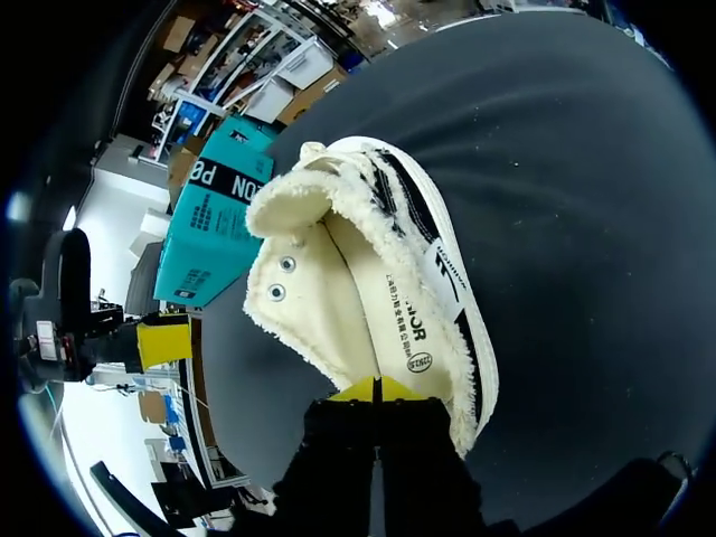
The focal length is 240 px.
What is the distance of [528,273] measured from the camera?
0.420ft

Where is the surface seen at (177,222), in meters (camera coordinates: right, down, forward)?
(-0.249, -0.080, 0.213)

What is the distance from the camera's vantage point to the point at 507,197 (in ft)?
0.47

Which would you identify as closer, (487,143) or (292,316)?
(292,316)

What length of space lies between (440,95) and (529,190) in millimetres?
161

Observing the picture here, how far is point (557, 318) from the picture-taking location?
0.367ft

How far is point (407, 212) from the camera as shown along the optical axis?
0.13 meters

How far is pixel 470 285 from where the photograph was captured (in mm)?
150

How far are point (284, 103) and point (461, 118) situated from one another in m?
1.47

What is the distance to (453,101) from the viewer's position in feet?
0.60

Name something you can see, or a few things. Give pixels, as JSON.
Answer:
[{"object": "shoe", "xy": [369, 280]}, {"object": "cream insole", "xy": [392, 307]}]

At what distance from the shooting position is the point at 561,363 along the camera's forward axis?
10.4 centimetres

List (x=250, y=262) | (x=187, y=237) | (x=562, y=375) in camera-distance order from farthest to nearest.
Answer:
(x=250, y=262) → (x=187, y=237) → (x=562, y=375)

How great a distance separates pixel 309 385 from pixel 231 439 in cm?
31.0

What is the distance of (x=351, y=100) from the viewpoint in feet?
0.96

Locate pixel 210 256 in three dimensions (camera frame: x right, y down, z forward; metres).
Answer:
(-0.231, -0.040, 0.274)

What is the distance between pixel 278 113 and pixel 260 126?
155mm

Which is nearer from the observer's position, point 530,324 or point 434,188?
point 530,324
